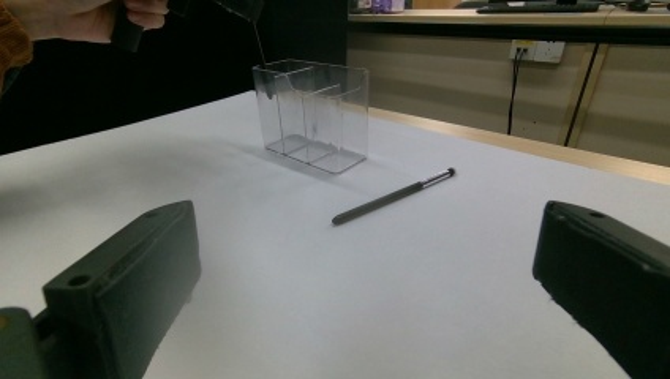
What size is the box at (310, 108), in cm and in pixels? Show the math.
Actual size ≈ 12.2 cm
Endpoints: (310, 62), (310, 165)
Size in pixels = 165 − 62 = 103 px
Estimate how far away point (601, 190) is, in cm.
31.9
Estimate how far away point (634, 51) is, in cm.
110.2
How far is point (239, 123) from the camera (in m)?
0.531
